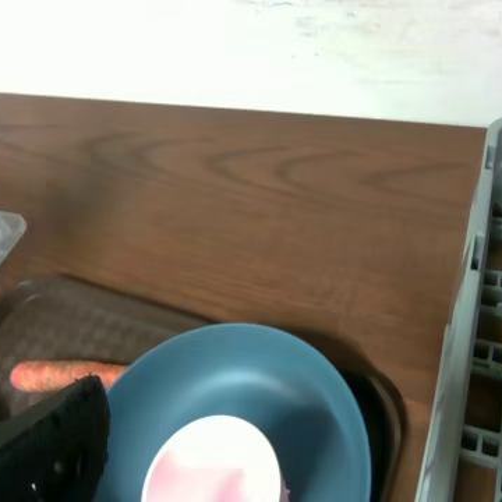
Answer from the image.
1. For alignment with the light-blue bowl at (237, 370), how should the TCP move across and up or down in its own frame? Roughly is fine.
2 inches left, then 6 inches down
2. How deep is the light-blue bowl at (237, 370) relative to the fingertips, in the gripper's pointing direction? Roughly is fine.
Approximately 8 inches
